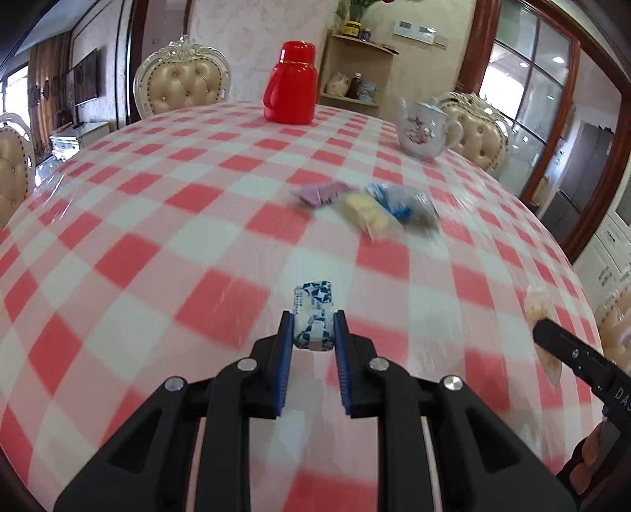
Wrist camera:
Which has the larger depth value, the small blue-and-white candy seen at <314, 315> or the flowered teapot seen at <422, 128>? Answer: the flowered teapot
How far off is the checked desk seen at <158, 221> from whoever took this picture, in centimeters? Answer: 21.6 centimeters
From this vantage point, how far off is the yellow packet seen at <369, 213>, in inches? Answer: 10.0 inches
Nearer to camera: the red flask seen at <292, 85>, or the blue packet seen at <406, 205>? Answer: the blue packet
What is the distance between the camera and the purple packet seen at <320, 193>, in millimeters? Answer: 268 millimeters
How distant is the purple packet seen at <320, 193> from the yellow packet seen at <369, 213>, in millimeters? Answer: 59 millimeters
